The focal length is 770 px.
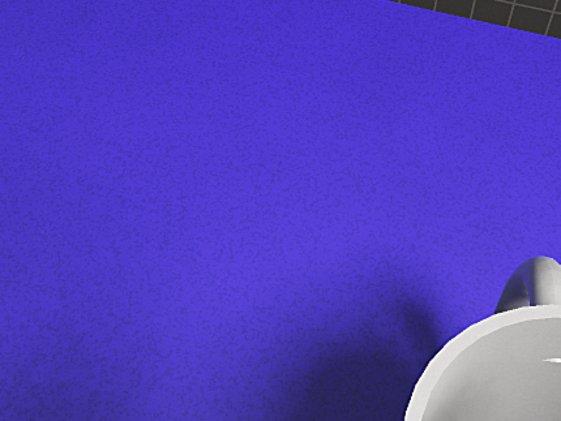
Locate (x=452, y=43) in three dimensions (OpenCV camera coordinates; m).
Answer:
(0.083, -0.081, 0.373)

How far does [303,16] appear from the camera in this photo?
1.270 feet

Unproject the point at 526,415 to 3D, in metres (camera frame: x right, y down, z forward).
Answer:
(0.061, 0.051, 0.192)

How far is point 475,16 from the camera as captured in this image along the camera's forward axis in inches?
27.47

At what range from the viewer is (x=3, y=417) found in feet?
0.84

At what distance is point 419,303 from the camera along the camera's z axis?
0.28 m

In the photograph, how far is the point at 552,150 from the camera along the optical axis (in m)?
0.33

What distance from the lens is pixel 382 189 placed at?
0.32m

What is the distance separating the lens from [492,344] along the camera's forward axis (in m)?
0.16

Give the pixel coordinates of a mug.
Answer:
(535, 416)

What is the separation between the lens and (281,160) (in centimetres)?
32.7
